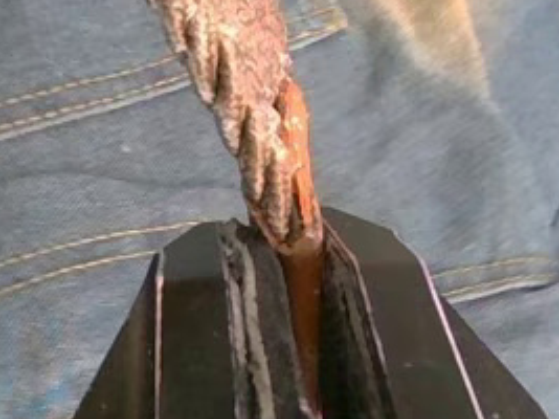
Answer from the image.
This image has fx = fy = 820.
proximity winner the spot at pixel (478,285) vs the spot at pixel (36,258) ... The spot at pixel (36,258).
depth at the spot at pixel (432,177) ... 27.9 cm.
lens-to-spot at pixel (174,384) distance ... 6.5 cm.
